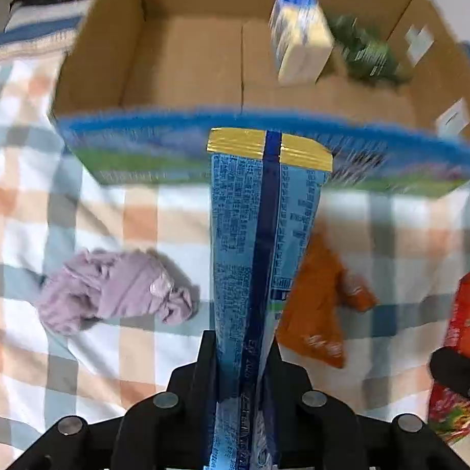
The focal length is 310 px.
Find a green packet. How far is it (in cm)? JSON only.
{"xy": [366, 47], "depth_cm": 26.1}
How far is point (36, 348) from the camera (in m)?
0.21
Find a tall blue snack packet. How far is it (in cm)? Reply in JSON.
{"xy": [264, 267], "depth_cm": 7.5}
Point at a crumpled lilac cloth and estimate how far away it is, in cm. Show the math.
Pixel: (115, 290)
Edges: (111, 250), (119, 321)
Span in pixels = √((119 - 111)² + (321 - 250)²) = 71 px
Actual span ≈ 5.2 cm
Distance from the camera = focal length · actual span / span in pixels = 310 · 5.2 / 71 = 22.7 cm
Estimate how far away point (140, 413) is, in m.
0.07
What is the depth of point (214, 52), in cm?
28.3
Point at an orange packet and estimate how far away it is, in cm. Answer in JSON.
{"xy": [315, 303], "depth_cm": 22.5}
